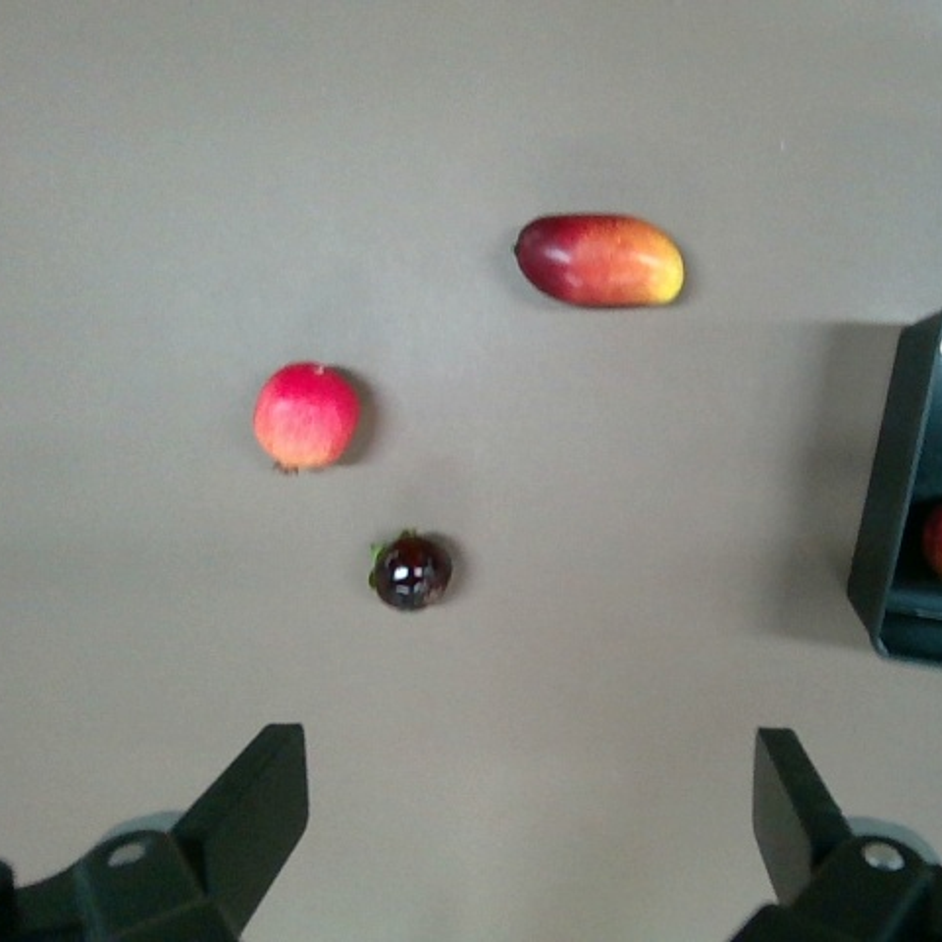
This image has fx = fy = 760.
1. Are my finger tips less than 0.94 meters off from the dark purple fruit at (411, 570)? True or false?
true
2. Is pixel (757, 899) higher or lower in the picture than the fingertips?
lower
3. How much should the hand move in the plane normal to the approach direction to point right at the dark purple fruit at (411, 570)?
left by 0.117 meters and down by 0.043 meters
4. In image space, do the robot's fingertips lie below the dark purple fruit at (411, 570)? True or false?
true
